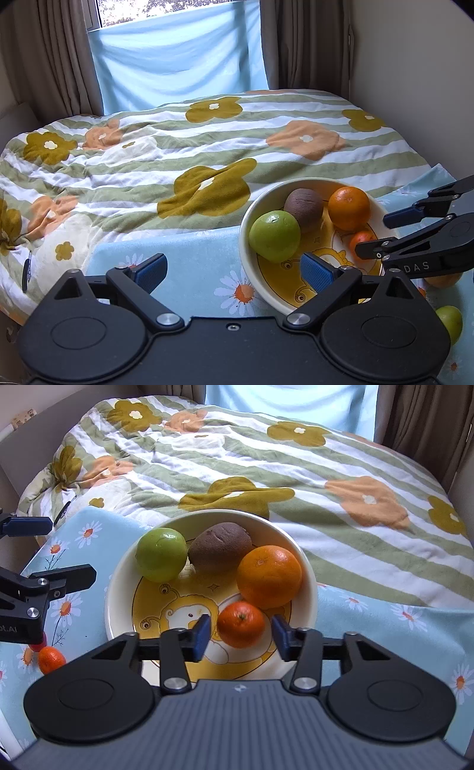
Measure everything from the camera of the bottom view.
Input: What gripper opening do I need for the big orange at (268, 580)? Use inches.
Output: Somewhere near 2.3 inches.
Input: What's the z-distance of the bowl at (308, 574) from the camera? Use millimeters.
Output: The depth is 189 millimeters.
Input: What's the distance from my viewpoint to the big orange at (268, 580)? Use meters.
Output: Somewhere near 0.176 meters.
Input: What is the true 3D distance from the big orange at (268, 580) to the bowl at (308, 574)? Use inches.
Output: Roughly 1.6 inches.
